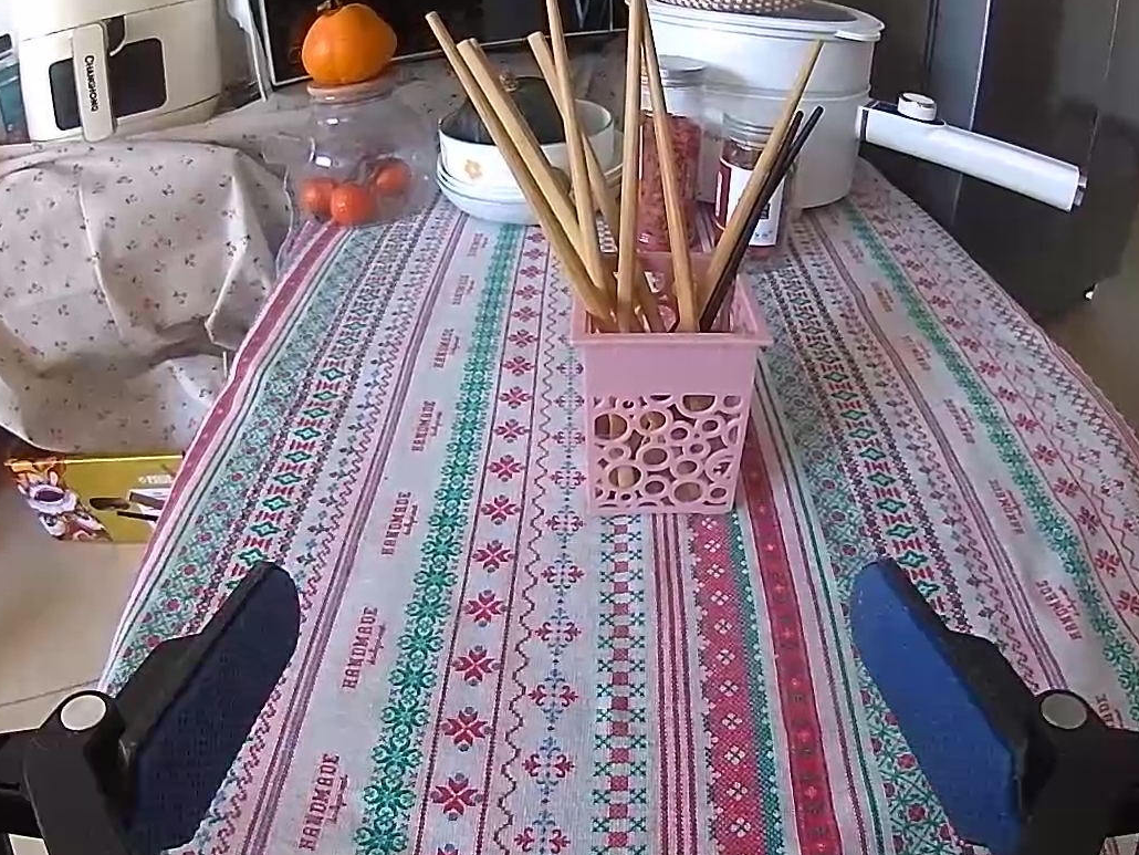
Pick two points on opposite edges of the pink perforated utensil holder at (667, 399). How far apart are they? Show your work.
Real span: about 7.0 cm
Edges: (582, 411), (752, 394)
Span in pixels = sqrt((752 - 582)^2 + (411 - 394)^2) = 171 px
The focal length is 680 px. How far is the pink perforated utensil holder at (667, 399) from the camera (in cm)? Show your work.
Depth = focal length * real span / span in pixels = 680 * 7.0 / 171 = 27.8 cm
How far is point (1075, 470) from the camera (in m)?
0.320
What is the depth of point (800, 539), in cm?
30.1
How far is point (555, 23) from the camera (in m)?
0.276
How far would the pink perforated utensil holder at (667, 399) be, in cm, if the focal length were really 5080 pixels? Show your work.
Depth = focal length * real span / span in pixels = 5080 * 7.0 / 171 = 208.0 cm
